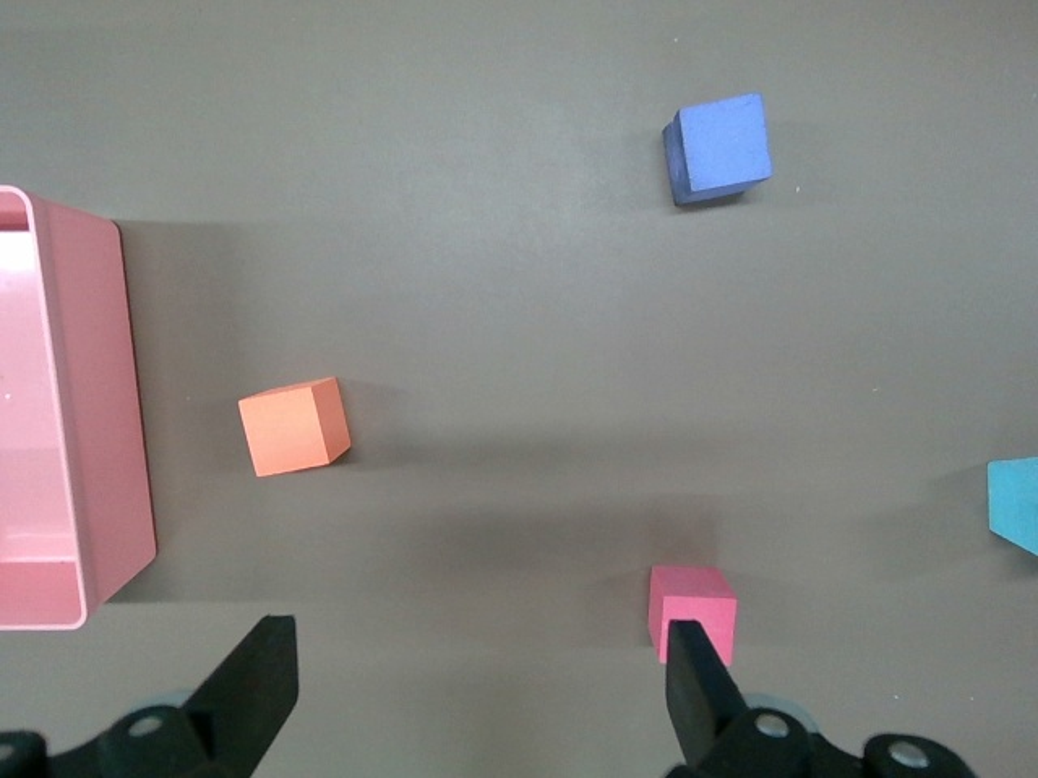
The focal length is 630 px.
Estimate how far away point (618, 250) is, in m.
0.514
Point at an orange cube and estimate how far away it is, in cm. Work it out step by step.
Pixel: (294, 422)
Opposite edges: (247, 437), (344, 417)
Apparent size = √((344 - 247)² + (437 - 417)²) = 99 px
True size ≈ 7.7 cm
Distance = focal length · true size / apparent size = 630 · 7.7 / 99 = 49.0 cm
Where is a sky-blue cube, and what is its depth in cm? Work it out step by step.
Pixel: (716, 141)
Opposite edges: (666, 160), (766, 138)
Apparent size = √((766 - 666)² + (160 - 138)²) = 102 px
True size ≈ 7.3 cm
Distance = focal length · true size / apparent size = 630 · 7.3 / 102 = 45.1 cm
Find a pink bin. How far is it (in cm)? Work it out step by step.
Pixel: (77, 525)
Opposite edges: (77, 211), (77, 626)
Apparent size = 626 - 211 = 415 px
True size ≈ 31.3 cm
Distance = focal length · true size / apparent size = 630 · 31.3 / 415 = 47.5 cm
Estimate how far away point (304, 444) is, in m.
0.485
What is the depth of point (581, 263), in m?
0.517
